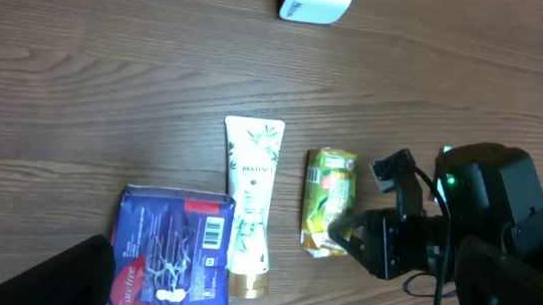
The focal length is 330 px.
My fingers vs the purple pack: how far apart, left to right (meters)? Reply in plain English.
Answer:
Looks like 0.11 meters left.
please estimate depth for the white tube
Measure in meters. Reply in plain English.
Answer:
Roughly 0.38 meters.
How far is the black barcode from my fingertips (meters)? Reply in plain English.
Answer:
0.27 meters.
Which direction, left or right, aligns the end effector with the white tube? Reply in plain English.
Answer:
Left.
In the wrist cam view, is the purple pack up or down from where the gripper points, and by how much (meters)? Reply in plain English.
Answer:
Move 0.19 meters down.
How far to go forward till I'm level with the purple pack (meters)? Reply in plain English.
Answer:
Approx. 0.17 meters.
